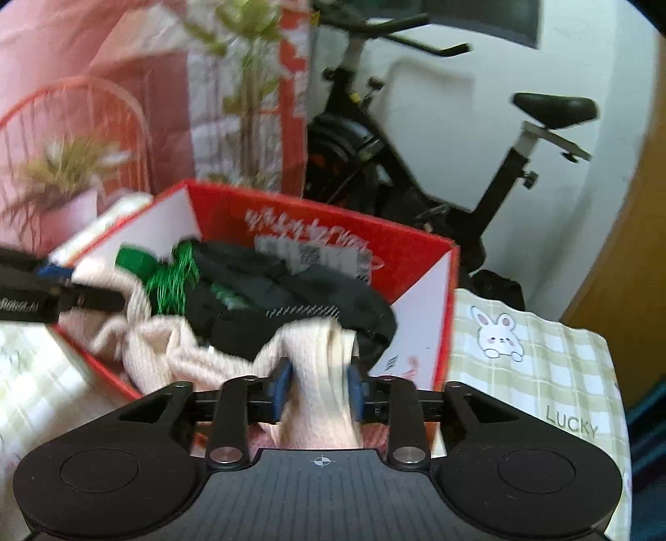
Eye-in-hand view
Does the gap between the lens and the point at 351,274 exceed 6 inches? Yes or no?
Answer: Yes
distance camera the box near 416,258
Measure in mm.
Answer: 275 millimeters
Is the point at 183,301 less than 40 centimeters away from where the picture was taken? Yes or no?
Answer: Yes
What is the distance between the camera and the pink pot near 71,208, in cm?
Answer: 47.5 centimeters
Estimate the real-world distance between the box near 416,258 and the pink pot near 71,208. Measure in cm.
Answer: 64.9 centimeters
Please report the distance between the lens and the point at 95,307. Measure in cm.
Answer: 16.0 centimeters
